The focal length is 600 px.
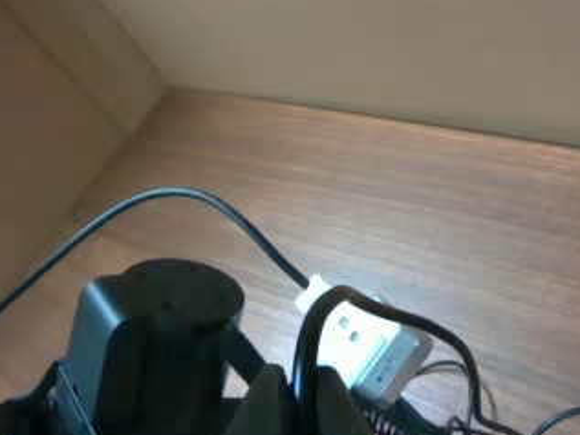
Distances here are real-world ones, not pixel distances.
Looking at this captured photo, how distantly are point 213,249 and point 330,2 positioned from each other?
12.55 inches

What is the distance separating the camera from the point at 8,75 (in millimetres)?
814

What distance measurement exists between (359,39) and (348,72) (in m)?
0.068

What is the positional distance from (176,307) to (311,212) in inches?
17.27

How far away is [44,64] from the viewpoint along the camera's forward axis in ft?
2.767

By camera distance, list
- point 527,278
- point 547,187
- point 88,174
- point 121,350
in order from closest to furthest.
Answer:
point 121,350, point 527,278, point 547,187, point 88,174

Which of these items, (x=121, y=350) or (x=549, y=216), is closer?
(x=121, y=350)

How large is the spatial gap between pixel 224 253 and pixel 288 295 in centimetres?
11.8

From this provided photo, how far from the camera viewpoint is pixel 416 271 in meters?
0.574

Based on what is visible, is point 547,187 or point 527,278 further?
point 547,187

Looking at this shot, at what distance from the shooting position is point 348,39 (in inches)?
24.64

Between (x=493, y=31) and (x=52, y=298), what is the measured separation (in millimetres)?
649

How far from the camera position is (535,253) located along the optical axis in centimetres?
52.4

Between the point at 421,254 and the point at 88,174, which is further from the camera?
the point at 88,174

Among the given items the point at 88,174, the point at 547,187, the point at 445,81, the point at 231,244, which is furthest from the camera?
the point at 88,174

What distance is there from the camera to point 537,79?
52.6 cm

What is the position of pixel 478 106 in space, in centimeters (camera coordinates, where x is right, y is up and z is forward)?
(19.6, 11.5, 60.4)

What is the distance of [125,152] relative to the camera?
0.944 metres

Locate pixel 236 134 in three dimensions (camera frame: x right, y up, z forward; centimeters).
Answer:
(-7.3, 11.8, 83.1)

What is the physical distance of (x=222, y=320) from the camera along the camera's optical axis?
0.832ft

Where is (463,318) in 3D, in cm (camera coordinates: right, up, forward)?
(15.3, -8.8, 52.4)

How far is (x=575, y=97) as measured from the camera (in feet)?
1.701

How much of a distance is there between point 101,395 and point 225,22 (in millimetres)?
585
